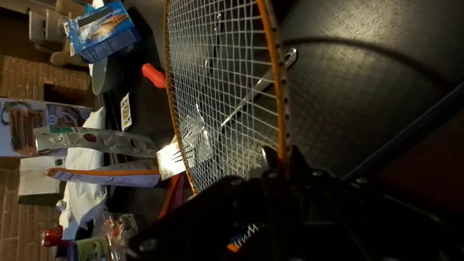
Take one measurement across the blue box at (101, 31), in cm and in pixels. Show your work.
Actual size: about 17.0 cm
Endpoints: (70, 47), (130, 17)
Size in pixels = sqrt((130 - 70)^2 + (47 - 17)^2) = 67 px
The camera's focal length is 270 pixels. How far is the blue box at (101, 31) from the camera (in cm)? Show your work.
Depth = focal length * actual size / size in pixels = 270 * 17.0 / 67 = 68.5 cm
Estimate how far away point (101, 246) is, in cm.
56.7
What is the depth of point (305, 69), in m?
0.297
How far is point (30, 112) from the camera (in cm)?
94.6
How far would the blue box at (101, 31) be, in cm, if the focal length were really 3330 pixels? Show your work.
Depth = focal length * actual size / size in pixels = 3330 * 17.0 / 67 = 844.9 cm
